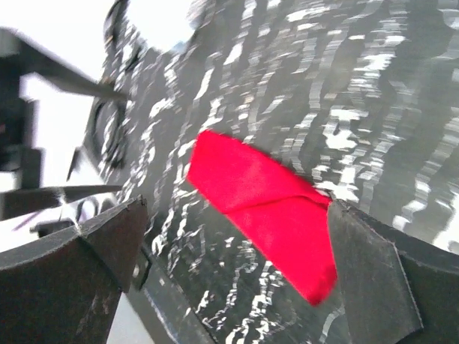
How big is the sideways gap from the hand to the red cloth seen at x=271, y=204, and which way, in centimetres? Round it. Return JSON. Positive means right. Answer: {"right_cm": 3}
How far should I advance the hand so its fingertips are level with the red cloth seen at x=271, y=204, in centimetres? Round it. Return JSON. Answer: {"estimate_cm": 11}
